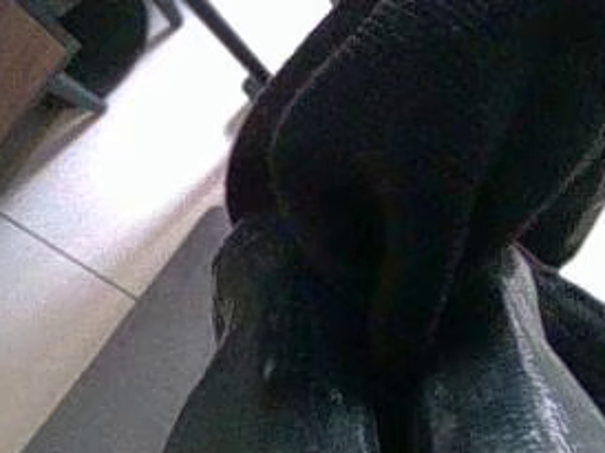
Camera distance of the spot at <508, 89>?
=> 6cm
closer one? the spot at <40, 32> / the spot at <579, 32>
=> the spot at <579, 32>
How far apart are the spot at <581, 451> and the spot at <557, 292> in real space, point to point?
=> 5cm
So how far is the spot at <323, 317> from the spot at <579, 32>?
=> 3cm
